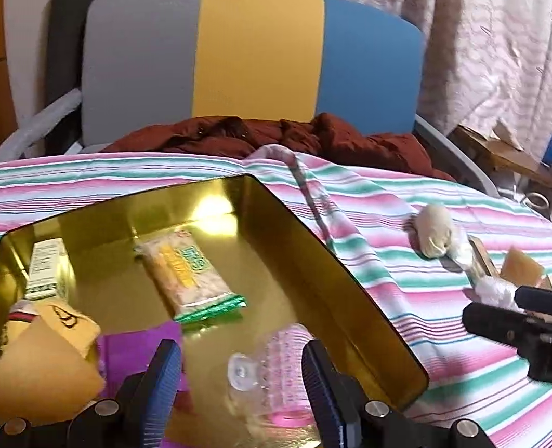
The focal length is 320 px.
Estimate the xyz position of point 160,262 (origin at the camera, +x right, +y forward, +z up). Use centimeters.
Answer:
(-10.2, 26.8, -3.3)

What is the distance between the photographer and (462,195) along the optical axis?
21.45 inches

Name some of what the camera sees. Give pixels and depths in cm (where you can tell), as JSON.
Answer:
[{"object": "clear pink bottle", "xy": [278, 376]}, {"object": "snack packet", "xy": [185, 273], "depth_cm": 26.3}, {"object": "gold tray", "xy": [357, 293], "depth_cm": 23.6}]

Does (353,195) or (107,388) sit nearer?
(107,388)

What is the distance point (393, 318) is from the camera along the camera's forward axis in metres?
0.286

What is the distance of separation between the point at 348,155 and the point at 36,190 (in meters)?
0.622

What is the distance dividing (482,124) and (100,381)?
4.407 ft

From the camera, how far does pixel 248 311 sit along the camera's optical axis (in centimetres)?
26.7

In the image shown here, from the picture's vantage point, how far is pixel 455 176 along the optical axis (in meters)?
0.872

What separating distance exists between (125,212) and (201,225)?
87 millimetres

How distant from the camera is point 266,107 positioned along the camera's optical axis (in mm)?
948

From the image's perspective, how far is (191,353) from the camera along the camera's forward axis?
0.738ft

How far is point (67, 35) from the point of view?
79.4 centimetres

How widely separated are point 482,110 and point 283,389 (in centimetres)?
129.1

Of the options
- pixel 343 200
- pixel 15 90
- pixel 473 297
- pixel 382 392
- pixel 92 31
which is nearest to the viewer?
pixel 382 392

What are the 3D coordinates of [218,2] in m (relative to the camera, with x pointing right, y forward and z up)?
(-0.151, 0.801, 0.689)

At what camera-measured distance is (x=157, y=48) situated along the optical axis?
0.827 meters

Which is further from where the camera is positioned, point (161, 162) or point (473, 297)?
point (161, 162)
